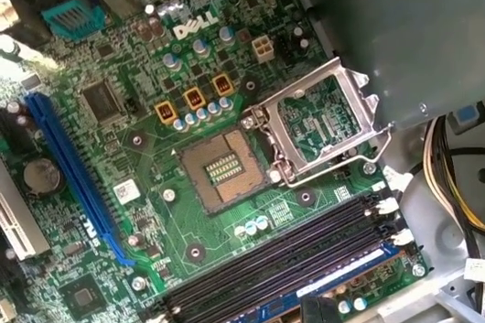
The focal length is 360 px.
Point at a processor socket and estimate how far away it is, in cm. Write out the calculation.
Location: (225, 167)
Edges: (207, 139), (240, 200)
Size in the image = √((240 − 207)² + (200 − 139)²) = 69 px
Real size ≈ 4.1 cm
Depth = focal length × real size ÷ size in the image = 360 × 4.1 ÷ 69 = 21.4 cm
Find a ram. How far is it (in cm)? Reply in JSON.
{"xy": [352, 272], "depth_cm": 19.4}
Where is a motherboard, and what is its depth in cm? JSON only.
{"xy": [138, 249], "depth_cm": 21.5}
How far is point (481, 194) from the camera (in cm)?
23.7
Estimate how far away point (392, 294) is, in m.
0.227
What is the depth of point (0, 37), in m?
0.202
